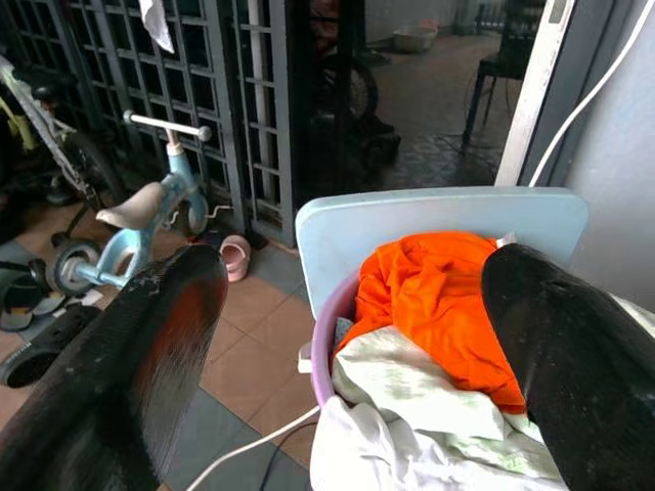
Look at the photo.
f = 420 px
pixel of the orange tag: not visible
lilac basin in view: yep
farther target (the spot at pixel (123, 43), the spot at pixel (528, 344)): the spot at pixel (123, 43)
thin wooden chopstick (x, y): no thin wooden chopstick in view
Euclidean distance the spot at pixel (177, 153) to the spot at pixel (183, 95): 22.3 cm
